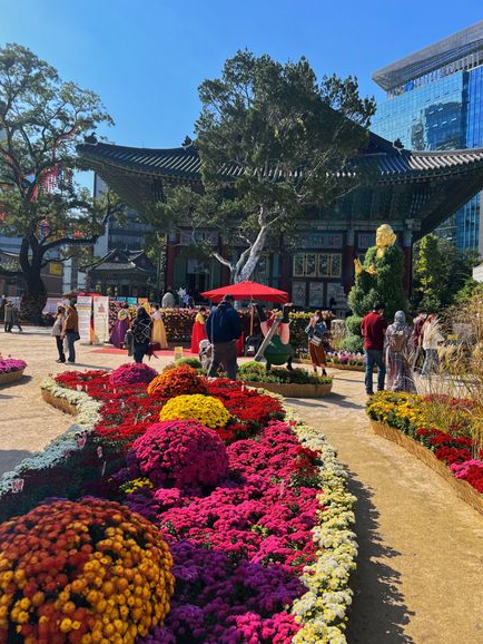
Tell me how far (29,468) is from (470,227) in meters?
76.7

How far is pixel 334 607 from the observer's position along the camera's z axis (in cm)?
235

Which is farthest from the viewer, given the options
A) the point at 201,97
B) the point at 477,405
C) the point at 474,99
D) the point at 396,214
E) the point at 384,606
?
the point at 474,99

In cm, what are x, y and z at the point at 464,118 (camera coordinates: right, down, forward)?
(3503, -3188, 7708)

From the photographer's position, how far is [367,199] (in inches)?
957

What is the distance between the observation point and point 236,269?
68.1 feet

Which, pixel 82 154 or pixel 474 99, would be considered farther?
pixel 474 99

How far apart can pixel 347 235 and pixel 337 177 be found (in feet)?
15.6

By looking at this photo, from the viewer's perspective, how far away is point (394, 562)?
10.7ft

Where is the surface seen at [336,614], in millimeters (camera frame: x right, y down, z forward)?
(442, 1357, 2290)

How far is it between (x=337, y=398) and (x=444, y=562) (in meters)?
5.84

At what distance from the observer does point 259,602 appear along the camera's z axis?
8.18 feet

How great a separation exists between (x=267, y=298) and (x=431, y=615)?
12.3m

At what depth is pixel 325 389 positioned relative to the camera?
9164 millimetres

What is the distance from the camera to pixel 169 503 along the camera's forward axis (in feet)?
11.7

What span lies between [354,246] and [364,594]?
2309 centimetres

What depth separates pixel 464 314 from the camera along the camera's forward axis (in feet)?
17.6

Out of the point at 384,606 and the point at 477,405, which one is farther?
the point at 477,405

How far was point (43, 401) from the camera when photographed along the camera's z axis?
8248 mm

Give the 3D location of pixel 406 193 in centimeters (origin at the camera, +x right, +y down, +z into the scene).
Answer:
(786, -611, 2339)

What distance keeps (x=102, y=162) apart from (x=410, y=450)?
20.5 m

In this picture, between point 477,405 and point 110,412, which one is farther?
point 110,412

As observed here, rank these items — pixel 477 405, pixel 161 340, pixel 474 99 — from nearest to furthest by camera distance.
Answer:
pixel 477 405 < pixel 161 340 < pixel 474 99
